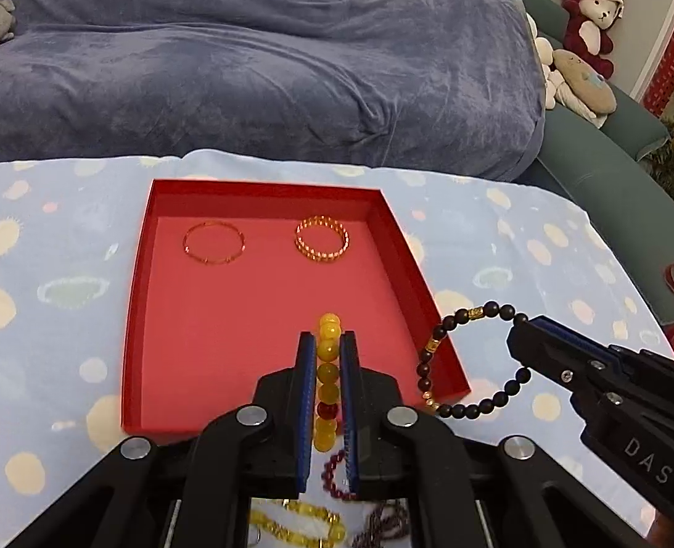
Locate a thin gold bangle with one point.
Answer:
[214, 242]

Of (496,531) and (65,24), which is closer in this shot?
(496,531)

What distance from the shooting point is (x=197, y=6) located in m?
0.881

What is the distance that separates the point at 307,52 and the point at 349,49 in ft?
0.634

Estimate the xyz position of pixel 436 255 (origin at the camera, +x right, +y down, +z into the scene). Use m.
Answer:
(0.117, -0.021, 0.434)

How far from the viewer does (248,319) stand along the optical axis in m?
0.316

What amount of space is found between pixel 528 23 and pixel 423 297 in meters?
1.478

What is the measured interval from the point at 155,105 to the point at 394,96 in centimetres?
59.3

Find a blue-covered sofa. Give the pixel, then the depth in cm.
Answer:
[216,47], 80.1 cm

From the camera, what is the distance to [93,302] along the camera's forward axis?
28.1cm

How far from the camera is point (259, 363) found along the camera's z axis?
29.3 cm

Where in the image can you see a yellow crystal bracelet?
(296,525)

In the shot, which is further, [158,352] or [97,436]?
[158,352]

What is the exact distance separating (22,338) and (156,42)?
872 millimetres

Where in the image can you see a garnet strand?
[376, 534]

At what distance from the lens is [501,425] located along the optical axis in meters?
0.304

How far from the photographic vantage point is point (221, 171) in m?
0.432

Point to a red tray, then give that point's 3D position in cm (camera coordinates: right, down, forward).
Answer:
(154, 275), at (-16.4, 0.4, 31.5)

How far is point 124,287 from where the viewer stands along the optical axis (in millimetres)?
300

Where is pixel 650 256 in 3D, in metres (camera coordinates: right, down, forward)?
(0.859, -0.026, 0.776)

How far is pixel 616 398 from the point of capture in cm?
9.7

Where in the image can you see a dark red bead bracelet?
[330, 479]

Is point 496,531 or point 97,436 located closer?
point 496,531
